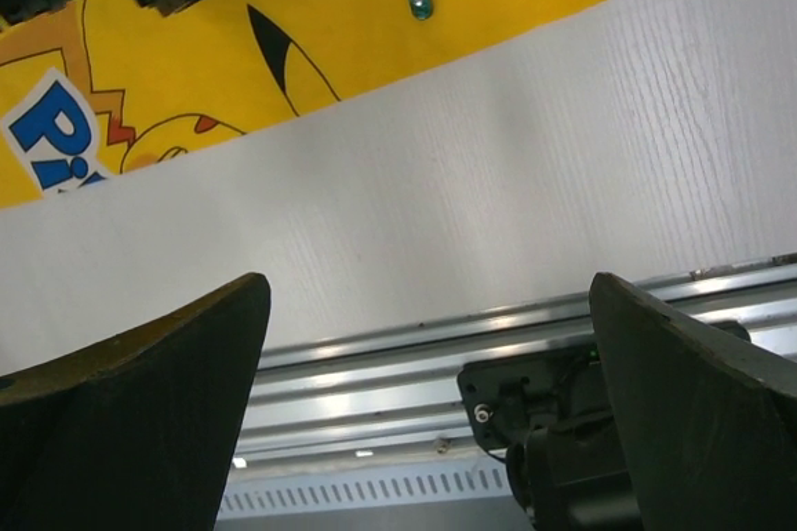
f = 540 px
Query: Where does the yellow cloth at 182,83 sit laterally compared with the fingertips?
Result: Left: 179 mm.
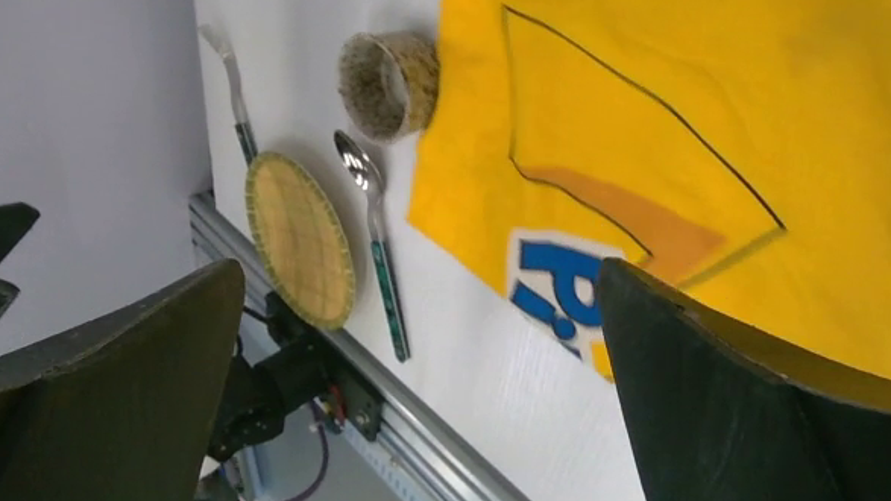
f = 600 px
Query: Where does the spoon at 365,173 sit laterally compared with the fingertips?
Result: Left: 49 mm.
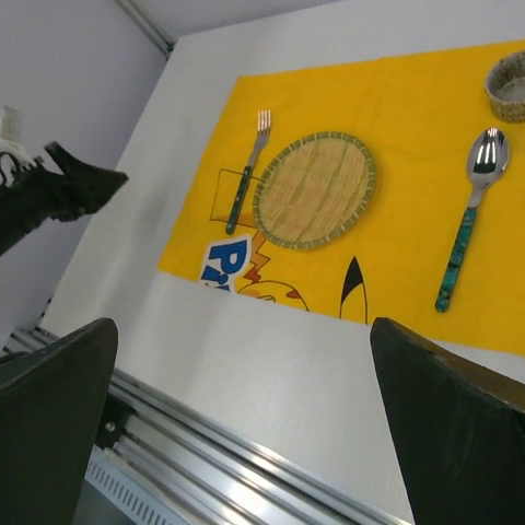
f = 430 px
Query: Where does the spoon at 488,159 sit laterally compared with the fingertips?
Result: Right: 259 mm.
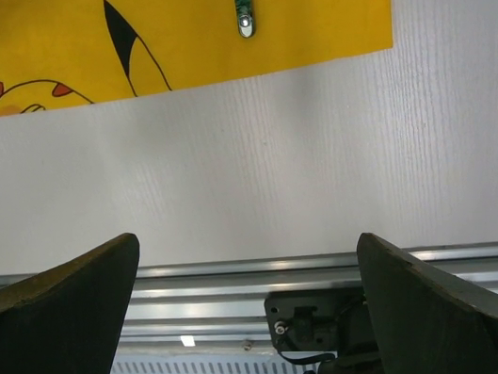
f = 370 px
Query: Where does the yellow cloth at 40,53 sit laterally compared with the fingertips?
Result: Left: 185 mm.
